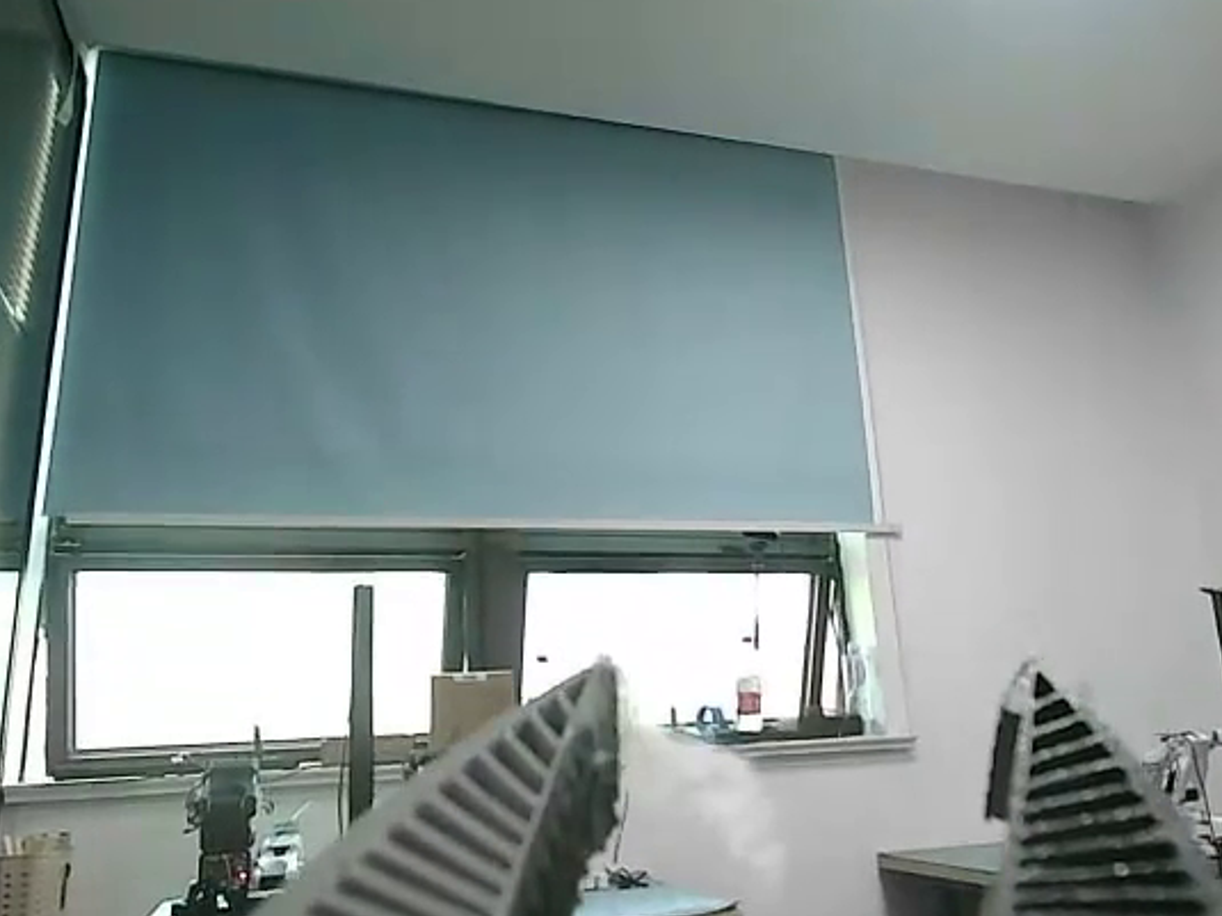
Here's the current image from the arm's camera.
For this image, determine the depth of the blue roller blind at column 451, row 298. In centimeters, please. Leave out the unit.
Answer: 193.1
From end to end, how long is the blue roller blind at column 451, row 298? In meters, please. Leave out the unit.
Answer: 1.464
